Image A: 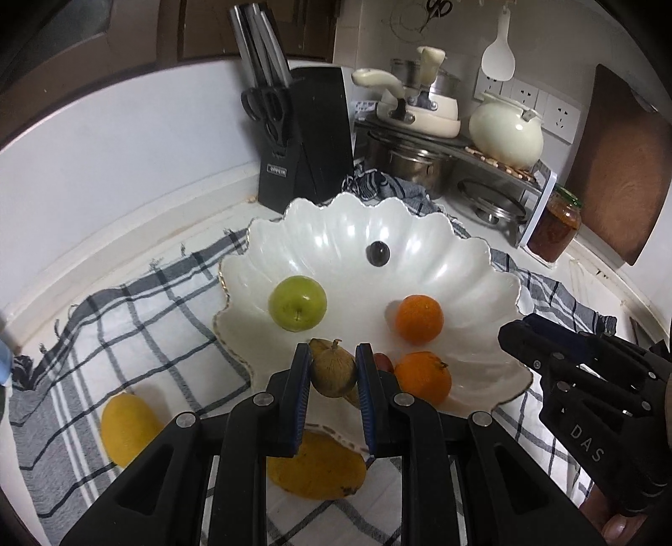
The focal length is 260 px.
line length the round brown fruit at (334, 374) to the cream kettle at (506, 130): 19.0 in
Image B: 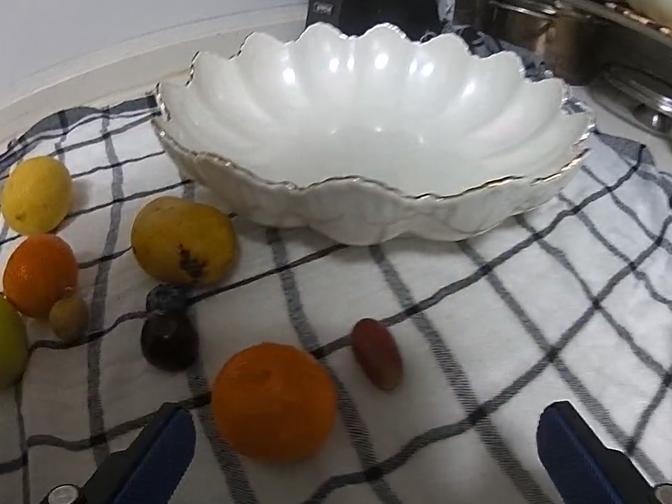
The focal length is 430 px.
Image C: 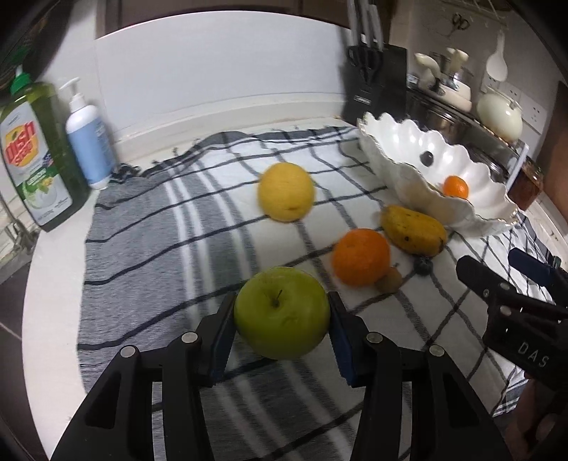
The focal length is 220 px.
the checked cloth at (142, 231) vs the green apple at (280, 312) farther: The checked cloth
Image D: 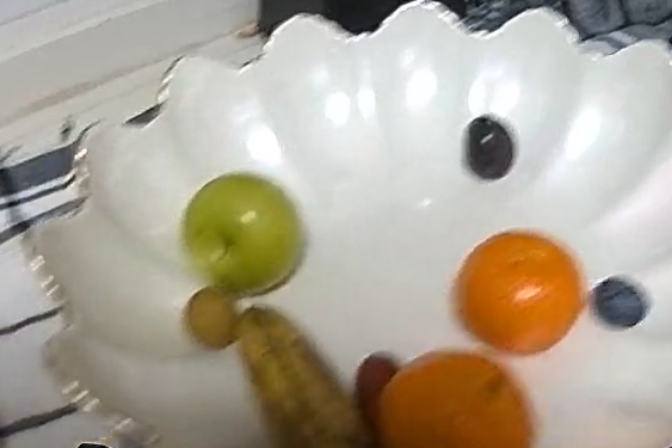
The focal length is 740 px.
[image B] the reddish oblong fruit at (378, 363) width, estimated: 0.7 in
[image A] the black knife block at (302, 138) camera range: 12.0 in
